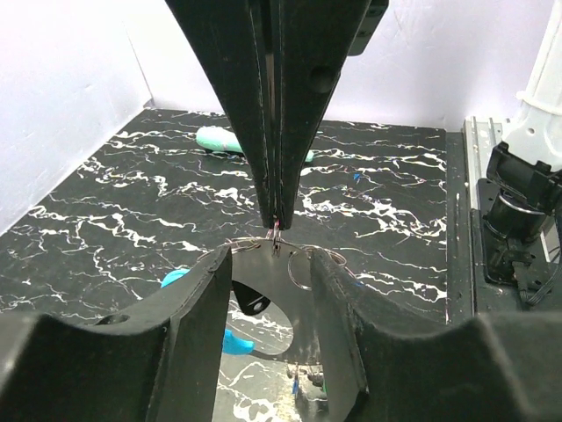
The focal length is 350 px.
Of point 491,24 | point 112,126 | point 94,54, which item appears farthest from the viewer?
point 112,126

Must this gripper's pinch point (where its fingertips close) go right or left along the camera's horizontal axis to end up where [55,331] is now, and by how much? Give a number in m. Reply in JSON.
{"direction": "left", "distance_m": 0.020}

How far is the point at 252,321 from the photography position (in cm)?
42.2

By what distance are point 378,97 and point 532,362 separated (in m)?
0.725

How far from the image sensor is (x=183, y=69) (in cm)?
80.5

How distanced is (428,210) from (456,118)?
27.4 cm

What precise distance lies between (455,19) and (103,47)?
693mm

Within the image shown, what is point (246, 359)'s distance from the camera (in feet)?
1.276

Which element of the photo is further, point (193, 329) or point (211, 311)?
point (211, 311)

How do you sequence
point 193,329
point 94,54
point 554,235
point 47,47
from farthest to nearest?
1. point 94,54
2. point 47,47
3. point 554,235
4. point 193,329

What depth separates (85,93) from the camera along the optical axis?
71.6 cm

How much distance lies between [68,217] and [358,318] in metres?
0.651

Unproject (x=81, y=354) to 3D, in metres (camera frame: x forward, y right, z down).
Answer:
(0.037, -0.021, 0.015)

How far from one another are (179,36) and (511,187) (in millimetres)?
699

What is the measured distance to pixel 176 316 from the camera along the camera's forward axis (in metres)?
0.075

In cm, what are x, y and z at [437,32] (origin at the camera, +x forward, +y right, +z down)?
(58.0, 27.8, -31.0)

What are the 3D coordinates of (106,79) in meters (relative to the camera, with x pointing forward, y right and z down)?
(0.758, -0.374, -0.298)

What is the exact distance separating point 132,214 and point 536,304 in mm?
588

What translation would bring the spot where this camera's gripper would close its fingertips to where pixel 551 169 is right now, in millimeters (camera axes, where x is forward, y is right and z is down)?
(202, 288, -64)

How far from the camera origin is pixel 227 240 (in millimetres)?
520

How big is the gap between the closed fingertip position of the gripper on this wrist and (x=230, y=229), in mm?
391

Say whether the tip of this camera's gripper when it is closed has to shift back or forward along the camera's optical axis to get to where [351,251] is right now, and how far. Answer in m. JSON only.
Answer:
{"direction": "forward", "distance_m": 0.330}

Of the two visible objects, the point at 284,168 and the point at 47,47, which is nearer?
the point at 284,168

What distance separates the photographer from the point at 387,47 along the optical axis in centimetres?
61.9

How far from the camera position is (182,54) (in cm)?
78.0

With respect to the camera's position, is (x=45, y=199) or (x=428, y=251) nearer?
(x=428, y=251)

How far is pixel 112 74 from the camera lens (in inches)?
30.35
